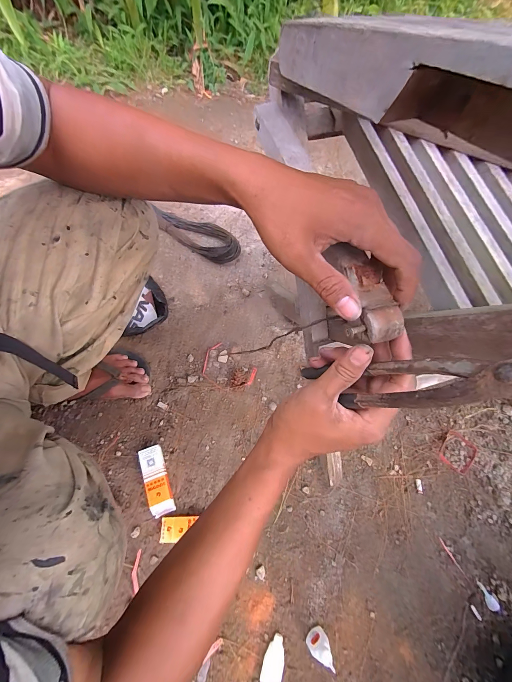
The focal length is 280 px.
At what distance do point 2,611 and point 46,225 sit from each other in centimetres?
34.2

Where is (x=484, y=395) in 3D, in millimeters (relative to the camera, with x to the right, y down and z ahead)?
(125, 30, 152)

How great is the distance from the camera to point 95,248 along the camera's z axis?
0.34 m

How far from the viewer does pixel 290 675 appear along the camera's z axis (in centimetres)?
43.5

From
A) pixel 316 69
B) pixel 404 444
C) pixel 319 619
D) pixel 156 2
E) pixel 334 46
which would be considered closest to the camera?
pixel 334 46

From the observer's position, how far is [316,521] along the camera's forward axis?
527 millimetres

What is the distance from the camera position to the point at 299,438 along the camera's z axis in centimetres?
23.7

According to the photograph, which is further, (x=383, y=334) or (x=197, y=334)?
(x=197, y=334)

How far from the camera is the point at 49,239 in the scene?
31.9cm

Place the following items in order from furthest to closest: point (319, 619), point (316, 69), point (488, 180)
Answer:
point (319, 619), point (488, 180), point (316, 69)

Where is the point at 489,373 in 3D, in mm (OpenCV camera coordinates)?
(129, 18, 153)

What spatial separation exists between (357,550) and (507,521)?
30.7 centimetres

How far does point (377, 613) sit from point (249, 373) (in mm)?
478

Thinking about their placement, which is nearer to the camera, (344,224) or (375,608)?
(344,224)

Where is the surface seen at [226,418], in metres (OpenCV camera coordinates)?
(-0.064, 0.168, 0.603)

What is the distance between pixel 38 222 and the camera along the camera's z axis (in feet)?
1.04

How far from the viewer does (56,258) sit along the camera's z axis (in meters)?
0.33

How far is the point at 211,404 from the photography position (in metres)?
0.61

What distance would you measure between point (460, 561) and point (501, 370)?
584 millimetres

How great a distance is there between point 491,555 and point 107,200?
2.793 feet

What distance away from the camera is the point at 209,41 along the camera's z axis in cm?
121.5

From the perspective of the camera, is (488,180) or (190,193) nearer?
(190,193)

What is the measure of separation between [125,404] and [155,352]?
13.1 centimetres
